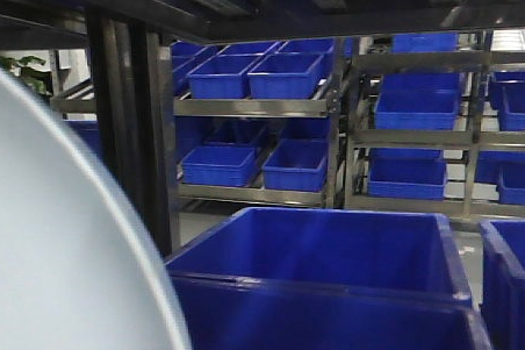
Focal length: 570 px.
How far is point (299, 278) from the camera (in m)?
1.059
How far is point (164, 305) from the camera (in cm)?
12.1
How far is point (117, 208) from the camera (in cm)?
12.1
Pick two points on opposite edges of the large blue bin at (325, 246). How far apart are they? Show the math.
Physical span ≈ 37.5 cm
Edge pixels: (202, 234), (460, 261)
Apparent span = √((460 - 202)² + (261 - 234)²) = 259 px
